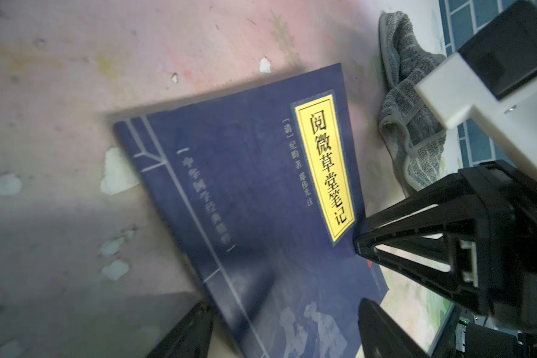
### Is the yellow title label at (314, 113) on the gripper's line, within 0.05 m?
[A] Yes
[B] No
[B] No

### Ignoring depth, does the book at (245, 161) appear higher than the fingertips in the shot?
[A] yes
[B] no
[A] yes

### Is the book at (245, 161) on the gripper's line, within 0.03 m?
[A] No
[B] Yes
[A] No

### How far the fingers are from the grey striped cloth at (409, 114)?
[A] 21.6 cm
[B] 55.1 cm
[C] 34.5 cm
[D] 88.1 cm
[A] 21.6 cm

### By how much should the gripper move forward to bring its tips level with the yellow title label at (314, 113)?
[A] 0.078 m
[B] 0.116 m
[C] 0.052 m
[A] 0.078 m

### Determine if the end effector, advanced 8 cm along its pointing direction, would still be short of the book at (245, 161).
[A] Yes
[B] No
[B] No

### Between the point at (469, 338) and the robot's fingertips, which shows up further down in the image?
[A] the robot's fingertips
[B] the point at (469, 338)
[B] the point at (469, 338)

